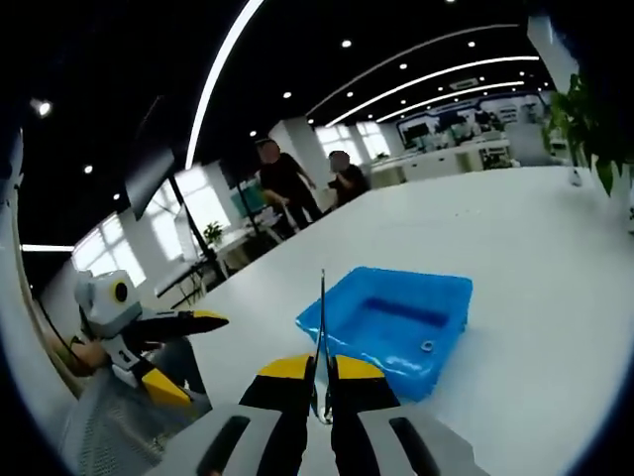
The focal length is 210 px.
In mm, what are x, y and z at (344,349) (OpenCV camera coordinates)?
(23, 91, 185)

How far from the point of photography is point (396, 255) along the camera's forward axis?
0.389 meters

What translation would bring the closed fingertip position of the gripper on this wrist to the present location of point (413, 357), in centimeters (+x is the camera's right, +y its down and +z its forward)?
(9.0, 4.2, 5.1)

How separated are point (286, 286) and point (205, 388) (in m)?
0.288

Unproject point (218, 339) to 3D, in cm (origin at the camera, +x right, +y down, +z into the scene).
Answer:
(-20.5, 17.3, 36.3)

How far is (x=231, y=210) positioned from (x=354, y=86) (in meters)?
3.623

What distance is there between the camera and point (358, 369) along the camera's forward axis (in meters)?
0.083

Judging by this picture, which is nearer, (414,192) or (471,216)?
(471,216)

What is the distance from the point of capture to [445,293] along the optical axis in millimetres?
190

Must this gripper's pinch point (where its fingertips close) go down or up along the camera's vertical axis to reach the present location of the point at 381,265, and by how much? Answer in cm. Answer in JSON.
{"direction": "up", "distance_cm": 4.1}

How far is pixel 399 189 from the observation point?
0.939 metres

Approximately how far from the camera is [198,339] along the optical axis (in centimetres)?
39.3

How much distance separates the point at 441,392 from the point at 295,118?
448.1 cm

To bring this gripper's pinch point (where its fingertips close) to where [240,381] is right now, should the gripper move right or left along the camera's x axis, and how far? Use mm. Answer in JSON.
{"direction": "left", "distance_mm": 115}

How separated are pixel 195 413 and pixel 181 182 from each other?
4.416 m

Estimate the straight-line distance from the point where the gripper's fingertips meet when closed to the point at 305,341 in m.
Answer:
0.164

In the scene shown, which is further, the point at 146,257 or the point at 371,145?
the point at 371,145

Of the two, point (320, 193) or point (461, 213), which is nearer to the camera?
point (461, 213)

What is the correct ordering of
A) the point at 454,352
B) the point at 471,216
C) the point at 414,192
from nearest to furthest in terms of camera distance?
the point at 454,352
the point at 471,216
the point at 414,192

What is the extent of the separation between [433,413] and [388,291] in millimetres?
165

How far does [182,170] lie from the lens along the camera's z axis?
3344 mm

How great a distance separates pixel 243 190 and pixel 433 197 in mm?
1688

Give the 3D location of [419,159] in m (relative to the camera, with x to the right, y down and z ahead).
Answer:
(1.238, -1.178, 2.201)

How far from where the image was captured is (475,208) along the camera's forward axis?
40.8cm

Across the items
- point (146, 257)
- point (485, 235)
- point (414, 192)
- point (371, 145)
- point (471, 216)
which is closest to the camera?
point (485, 235)

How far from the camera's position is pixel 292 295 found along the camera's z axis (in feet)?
1.388

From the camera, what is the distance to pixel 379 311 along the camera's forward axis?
10.39 inches
